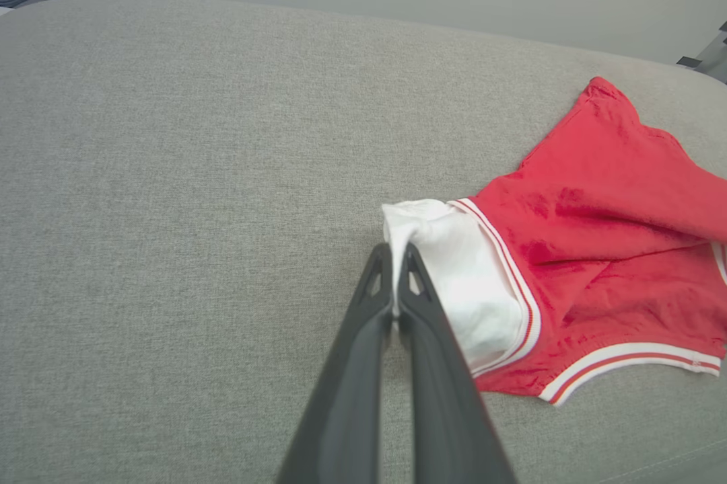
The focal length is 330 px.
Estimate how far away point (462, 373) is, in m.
0.064
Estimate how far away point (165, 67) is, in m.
0.274
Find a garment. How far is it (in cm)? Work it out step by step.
Position in the image: (635, 256)
Edges: (543, 140), (682, 367)
Size in pixels = sqrt((682 - 543)^2 + (367 - 140)^2) = 266 px
True size ≈ 21.1 cm
Depth = focal length * true size / size in pixels = 330 * 21.1 / 266 = 26.2 cm
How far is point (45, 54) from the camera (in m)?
0.268
